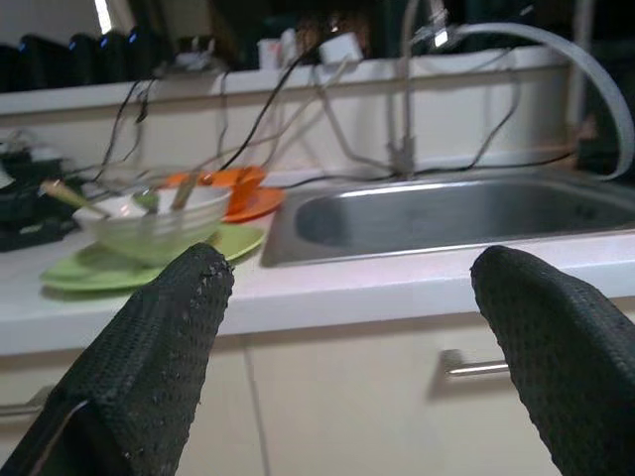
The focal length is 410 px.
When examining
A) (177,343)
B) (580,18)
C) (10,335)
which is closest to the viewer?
(177,343)

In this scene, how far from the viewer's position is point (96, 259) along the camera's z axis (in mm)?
453

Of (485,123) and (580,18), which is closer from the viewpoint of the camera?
(580,18)

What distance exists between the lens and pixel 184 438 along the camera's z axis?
2.90 inches

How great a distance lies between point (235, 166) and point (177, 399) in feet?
2.642

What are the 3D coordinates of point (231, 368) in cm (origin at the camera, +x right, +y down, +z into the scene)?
(-8.3, 12.2, 37.4)

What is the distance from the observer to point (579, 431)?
0.210 ft

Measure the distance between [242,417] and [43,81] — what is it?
80.9cm

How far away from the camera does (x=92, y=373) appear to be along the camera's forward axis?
0.059 meters

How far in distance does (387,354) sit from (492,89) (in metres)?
0.664

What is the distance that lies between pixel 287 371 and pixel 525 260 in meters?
0.325

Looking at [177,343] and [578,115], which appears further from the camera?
[578,115]

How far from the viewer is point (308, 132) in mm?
827

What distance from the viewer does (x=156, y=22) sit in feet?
2.643

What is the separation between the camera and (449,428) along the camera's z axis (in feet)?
1.332

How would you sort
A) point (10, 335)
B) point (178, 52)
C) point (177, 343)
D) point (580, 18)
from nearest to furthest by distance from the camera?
1. point (177, 343)
2. point (10, 335)
3. point (580, 18)
4. point (178, 52)

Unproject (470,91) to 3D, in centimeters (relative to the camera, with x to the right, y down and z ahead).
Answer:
(30.5, -29.9, 81.0)

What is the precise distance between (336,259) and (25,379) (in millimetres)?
312

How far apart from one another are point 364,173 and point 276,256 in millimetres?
452

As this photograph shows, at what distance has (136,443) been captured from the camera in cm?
5.9

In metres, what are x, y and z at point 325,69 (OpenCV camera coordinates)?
(0.010, -0.319, 0.756)

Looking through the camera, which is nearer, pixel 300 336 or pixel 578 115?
pixel 300 336

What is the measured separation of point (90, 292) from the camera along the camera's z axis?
1.251 ft
